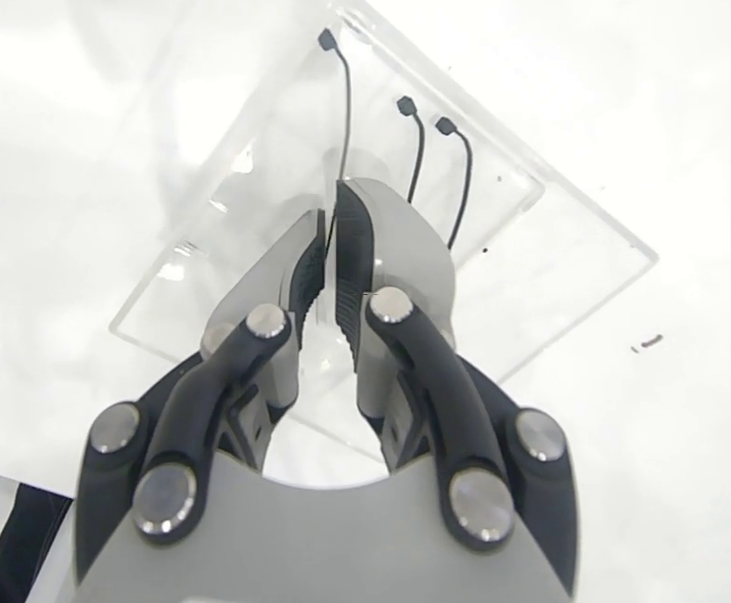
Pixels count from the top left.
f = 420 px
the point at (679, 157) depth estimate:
12.9 centimetres
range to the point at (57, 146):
10.4 centimetres
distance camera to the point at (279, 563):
6.2 centimetres
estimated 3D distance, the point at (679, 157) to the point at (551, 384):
9.6 centimetres
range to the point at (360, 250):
10.1 centimetres
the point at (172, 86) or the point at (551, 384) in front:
the point at (172, 86)
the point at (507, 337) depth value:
16.7 centimetres
